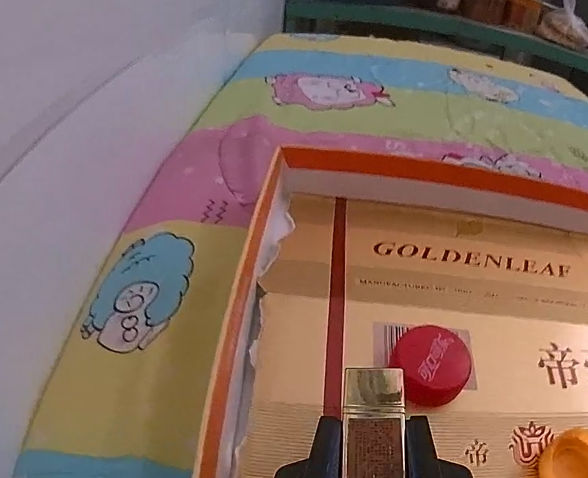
**What is the distance between the surface at 539,149 and the surface at 292,165, measured point to point?
a) 441 mm
b) 243 mm
c) 1451 mm
d) 800 mm**
b

**Which object lies further away from the lens, the surface at 539,149 or the surface at 160,317?
a) the surface at 539,149
b) the surface at 160,317**
a

**Range to the surface at 292,165?
a) 236 mm
b) 132 mm**
a

**What depth would a depth sensor at the camera report for the surface at 27,249?
a) 279 mm
b) 84 mm
c) 153 mm**
c

**am i right that the surface at 211,89 is further from camera than the surface at 109,11
a) Yes
b) No**
a

**Distance between the surface at 160,317 and the surface at 109,11 please
a) 162 mm
b) 53 mm
c) 93 mm
d) 285 mm**
a

**What's the spatial distance between the surface at 211,89 and the surface at 454,112?
a) 234 mm
b) 115 mm**
a

**Distance of the surface at 454,112 from the lens?
a) 1467 mm
b) 740 mm
c) 373 mm
d) 188 mm**
c

